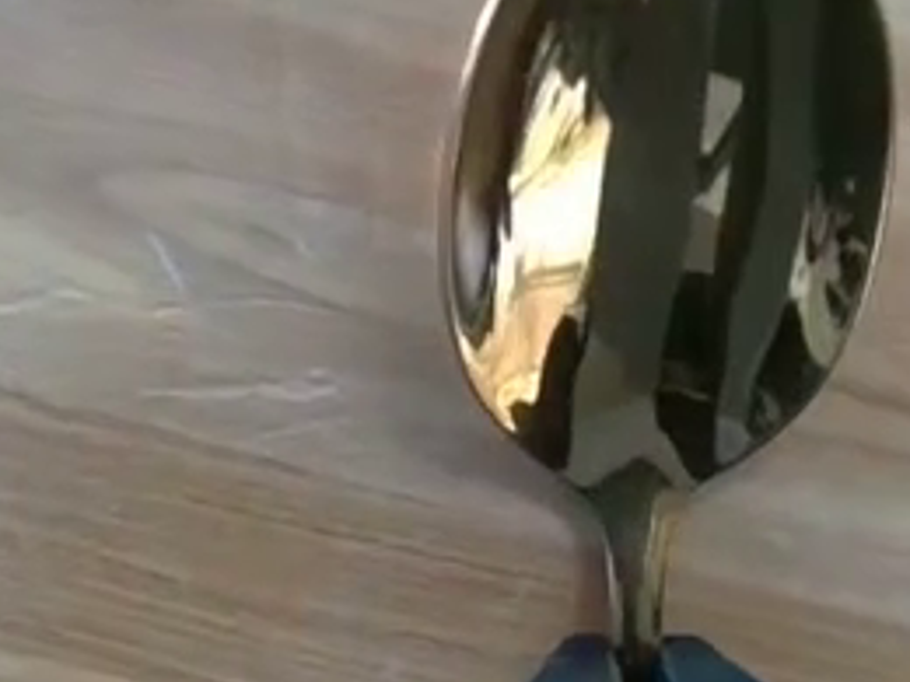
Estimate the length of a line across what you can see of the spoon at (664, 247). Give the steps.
Real span ≈ 3.6 cm
Edges: (439, 227), (871, 266)
Span in pixels = √((871 - 439)² + (266 - 227)²) = 434 px
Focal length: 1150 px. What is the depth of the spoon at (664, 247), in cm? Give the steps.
Distance = focal length × real span / span in pixels = 1150 × 3.6 / 434 = 9.5 cm
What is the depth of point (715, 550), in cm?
10.5
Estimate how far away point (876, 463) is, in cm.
10.3
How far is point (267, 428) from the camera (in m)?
0.101
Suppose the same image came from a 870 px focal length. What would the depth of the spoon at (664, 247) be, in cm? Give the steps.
Distance = focal length × real span / span in pixels = 870 × 3.6 / 434 = 7.2 cm
